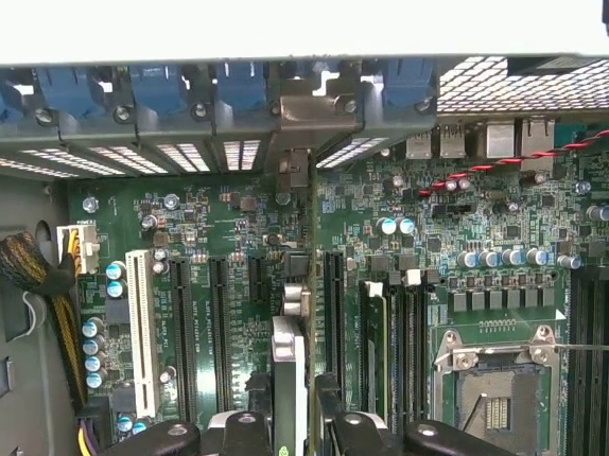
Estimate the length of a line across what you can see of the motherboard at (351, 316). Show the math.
Physical size ≈ 27.6 cm
Endpoints: (83, 330), (571, 305)
Size in the image = √((571 − 83)² + (330 − 305)²) = 489 px
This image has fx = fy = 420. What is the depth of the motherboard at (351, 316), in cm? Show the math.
Depth = focal length × physical size / size in the image = 420 × 27.6 / 489 = 23.7 cm
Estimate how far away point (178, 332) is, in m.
0.227
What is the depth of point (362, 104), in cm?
11.7
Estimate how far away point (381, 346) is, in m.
0.221
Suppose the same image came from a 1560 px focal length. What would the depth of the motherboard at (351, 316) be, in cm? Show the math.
Depth = focal length × physical size / size in the image = 1560 × 27.6 / 489 = 88.0 cm
